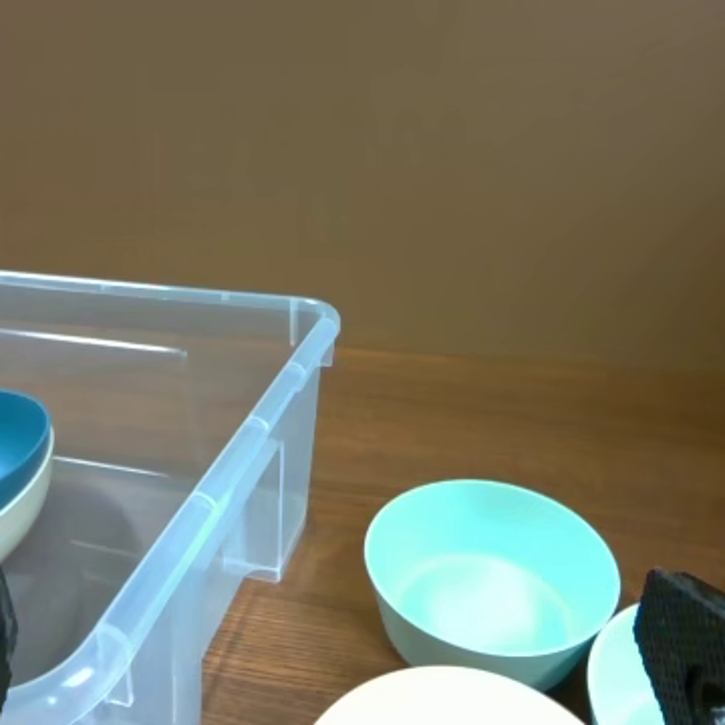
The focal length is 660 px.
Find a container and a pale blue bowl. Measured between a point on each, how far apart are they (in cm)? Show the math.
Container: pixel (172, 371), depth ≈ 40.6 cm
Pale blue bowl: pixel (490, 562), depth ≈ 36.4 cm
Offset across the image ≈ 21.6 cm
Depth offset = 40.6 - 36.4 = 4.2 cm
Total distance = √(offset across the image² + depth offset²) = √(21.6² + 4.2²) = 22.0 cm
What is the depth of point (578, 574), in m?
0.327
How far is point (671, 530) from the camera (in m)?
0.402
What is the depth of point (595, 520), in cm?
41.1
